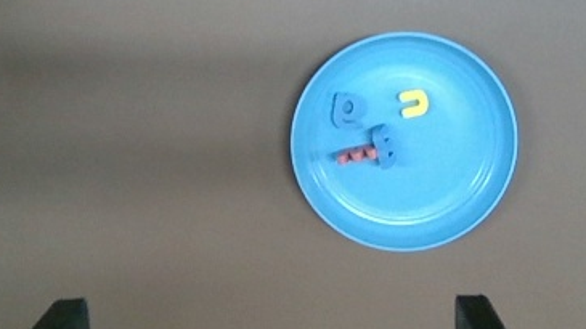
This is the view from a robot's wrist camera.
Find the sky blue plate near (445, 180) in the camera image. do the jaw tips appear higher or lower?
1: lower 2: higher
1
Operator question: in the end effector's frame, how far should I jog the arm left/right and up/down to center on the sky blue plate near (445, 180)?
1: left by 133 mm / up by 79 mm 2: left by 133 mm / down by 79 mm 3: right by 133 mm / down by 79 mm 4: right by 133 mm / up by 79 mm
3
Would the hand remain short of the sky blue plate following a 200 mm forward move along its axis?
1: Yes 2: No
1
